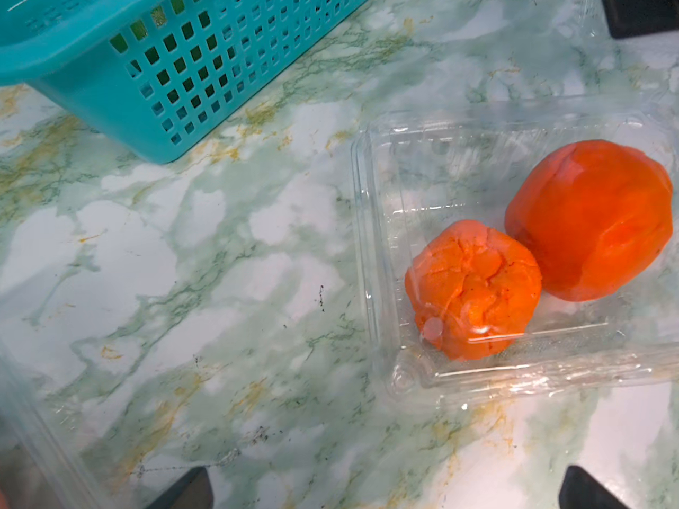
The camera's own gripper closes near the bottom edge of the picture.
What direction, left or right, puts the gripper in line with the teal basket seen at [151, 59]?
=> Left for the teal basket seen at [151, 59].
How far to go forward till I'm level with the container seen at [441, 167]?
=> The container seen at [441, 167]: 19.0cm.
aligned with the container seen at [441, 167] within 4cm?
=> No
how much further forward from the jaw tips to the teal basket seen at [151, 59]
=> Roughly 14.2cm.
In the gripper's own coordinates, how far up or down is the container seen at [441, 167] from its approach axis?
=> It's 4.4cm up.
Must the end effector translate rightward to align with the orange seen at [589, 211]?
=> Yes
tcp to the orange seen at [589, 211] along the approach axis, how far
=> I'd say 9.3cm.
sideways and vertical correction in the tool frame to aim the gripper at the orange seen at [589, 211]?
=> It's 9.4cm to the right and 4.3cm up in the gripper's frame.
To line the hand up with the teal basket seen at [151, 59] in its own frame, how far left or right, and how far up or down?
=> Shift 11.3cm to the left and 10.1cm up.
